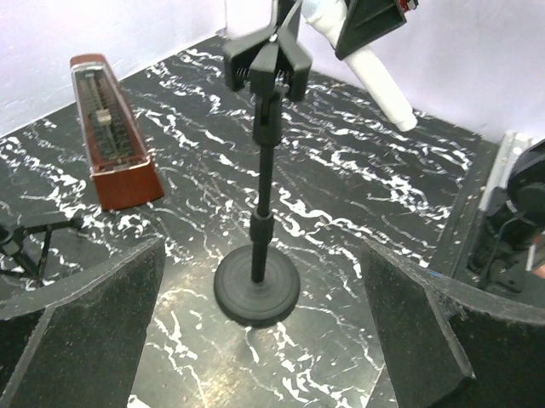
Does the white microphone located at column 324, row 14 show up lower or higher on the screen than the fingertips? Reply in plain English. The white microphone located at column 324, row 14 is higher in the picture.
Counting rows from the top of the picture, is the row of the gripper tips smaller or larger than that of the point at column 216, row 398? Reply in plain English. The row number is smaller for the gripper tips.
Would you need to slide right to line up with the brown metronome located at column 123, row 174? No.
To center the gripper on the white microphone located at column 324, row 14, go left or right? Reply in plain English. The white microphone located at column 324, row 14 lies to the gripper's right.
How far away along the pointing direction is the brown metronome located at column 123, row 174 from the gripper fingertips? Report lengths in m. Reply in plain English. The along-axis distance from the fingertips to the brown metronome located at column 123, row 174 works out to 0.247 m.
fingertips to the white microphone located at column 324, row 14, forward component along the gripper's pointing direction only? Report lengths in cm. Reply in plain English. The approach-axis offset between the TCP and the white microphone located at column 324, row 14 is 32.1 cm.
